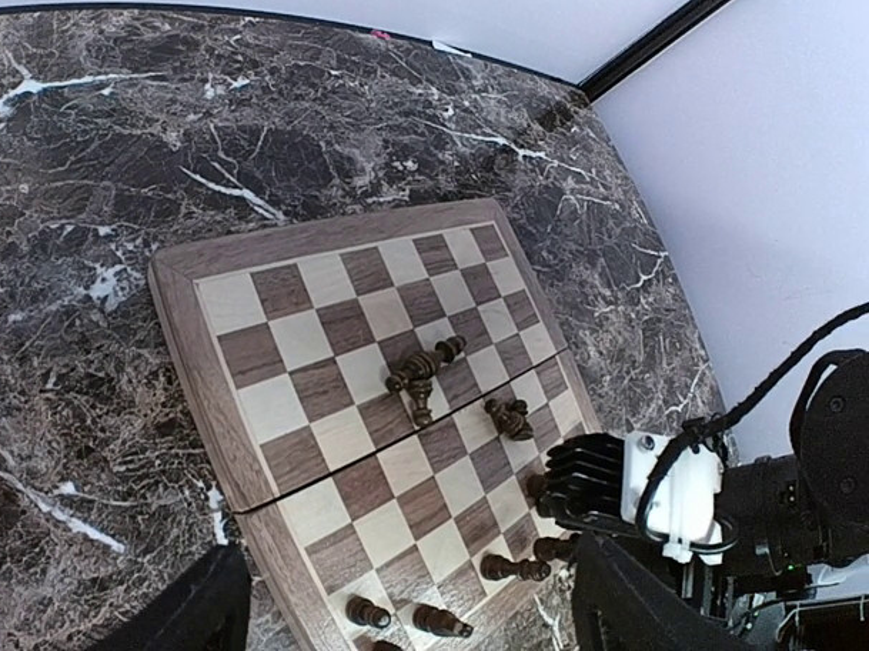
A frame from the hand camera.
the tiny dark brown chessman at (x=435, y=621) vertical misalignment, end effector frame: 6.2 inches down
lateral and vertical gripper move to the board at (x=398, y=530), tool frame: 0.2 inches left; 5.1 inches down
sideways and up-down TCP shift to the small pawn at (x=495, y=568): 2.2 inches right; 6.6 inches down
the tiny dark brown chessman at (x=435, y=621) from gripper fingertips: 7.0 inches
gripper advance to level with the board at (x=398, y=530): 4.8 inches
